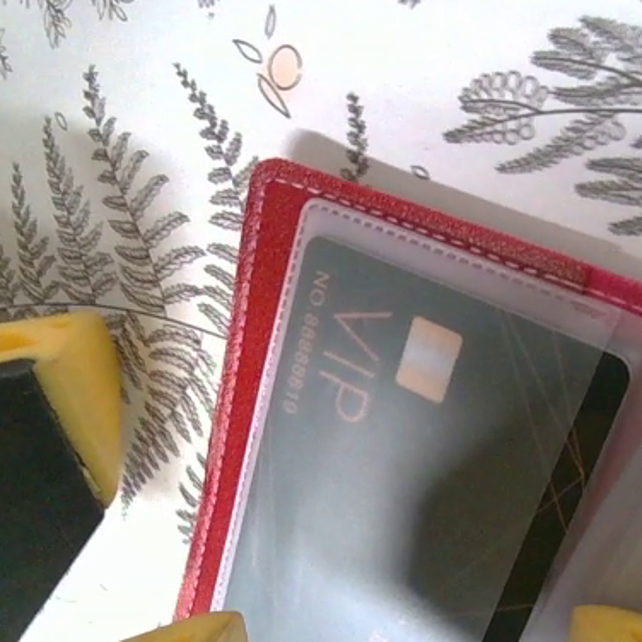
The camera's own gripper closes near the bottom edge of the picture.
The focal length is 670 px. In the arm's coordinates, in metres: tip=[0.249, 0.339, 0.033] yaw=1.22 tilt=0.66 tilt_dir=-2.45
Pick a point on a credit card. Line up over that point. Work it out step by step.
Credit card: at (436, 429)
Going straight down, the gripper lands at: (460, 599)
Error right in the image ≈ -0.004 m
Error up in the image ≈ 0.027 m
Image right, in the arm's axes = (cos(yaw), sin(yaw)) = (cos(1.22), sin(1.22)) = (0.344, 0.939)
Image up, in the arm's axes = (-sin(yaw), cos(yaw)) = (-0.939, 0.344)
Move = error right × image right + error up × image up = -0.004 × (0.344, 0.939) + 0.027 × (-0.939, 0.344) = (-0.027, 0.006) m
New position = tip + move = (0.249, 0.339) + (-0.027, 0.006) = (0.222, 0.345) m
Length of the move = √((-0.027)² + 0.006²) = 0.028 m
Lined up before the move (within 0.02 m)? 0.028 ≥ 0.02, so no
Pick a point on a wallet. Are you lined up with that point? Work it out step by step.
Wallet: at (482, 436)
Going straight down, the gripper lands at: (460, 599)
Error right in the image ≈ 0.004 m
Error up in the image ≈ 0.027 m
Image right, in the arm's axes = (cos(yaw), sin(yaw)) = (cos(1.22), sin(1.22)) = (0.344, 0.939)
Image up, in the arm's axes = (-sin(yaw), cos(yaw)) = (-0.939, 0.344)
Move = error right × image right + error up × image up = 0.004 × (0.344, 0.939) + 0.027 × (-0.939, 0.344) = (-0.024, 0.013) m
New position = tip + move = (0.249, 0.339) + (-0.024, 0.013) = (0.225, 0.352) m
Length of the move = √((-0.024)² + 0.013²) = 0.027 m
Lined up (within 0.02 m)? 0.027 ≥ 0.02, so no
